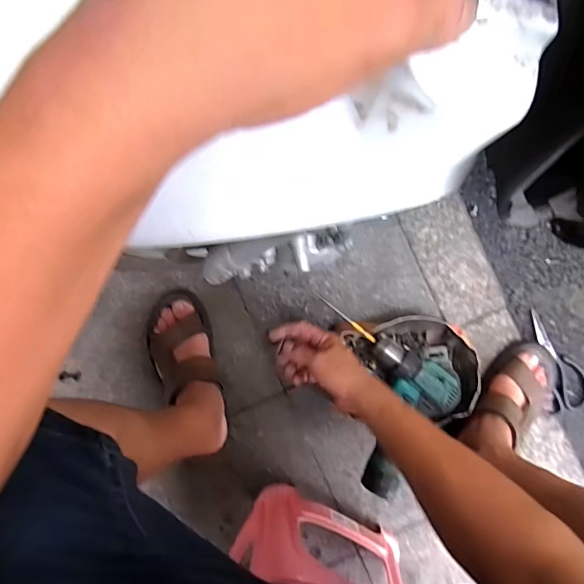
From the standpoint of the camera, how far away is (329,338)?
0.525 m

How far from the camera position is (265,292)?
697 millimetres

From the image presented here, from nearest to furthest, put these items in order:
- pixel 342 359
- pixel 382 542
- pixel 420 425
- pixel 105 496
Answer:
pixel 105 496 < pixel 420 425 < pixel 342 359 < pixel 382 542

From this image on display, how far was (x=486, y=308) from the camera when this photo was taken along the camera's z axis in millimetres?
699

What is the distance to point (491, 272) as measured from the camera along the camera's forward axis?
701mm

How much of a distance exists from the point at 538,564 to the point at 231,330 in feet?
1.662

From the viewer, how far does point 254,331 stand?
2.285 ft

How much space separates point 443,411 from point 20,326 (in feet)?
1.881

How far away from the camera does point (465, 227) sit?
2.275ft

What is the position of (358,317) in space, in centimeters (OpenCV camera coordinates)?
(11.3, 4.4, 70.0)

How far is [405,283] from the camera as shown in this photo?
0.699 meters

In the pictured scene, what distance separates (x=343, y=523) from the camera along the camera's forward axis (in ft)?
2.084

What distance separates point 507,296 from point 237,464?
21.08 inches

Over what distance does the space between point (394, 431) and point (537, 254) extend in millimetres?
459

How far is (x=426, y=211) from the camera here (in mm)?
699

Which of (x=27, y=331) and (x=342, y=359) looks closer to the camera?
(x=27, y=331)

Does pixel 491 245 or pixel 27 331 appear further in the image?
pixel 491 245

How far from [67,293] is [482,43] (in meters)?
0.178

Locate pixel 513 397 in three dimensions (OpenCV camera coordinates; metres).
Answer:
(0.344, 0.164, 0.635)

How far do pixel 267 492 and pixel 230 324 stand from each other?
0.288m

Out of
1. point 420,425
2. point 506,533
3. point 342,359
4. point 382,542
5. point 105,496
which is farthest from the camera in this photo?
point 382,542

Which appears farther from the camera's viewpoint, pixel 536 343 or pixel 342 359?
pixel 536 343

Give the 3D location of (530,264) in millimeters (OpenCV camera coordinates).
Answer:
(404, -47, 693)
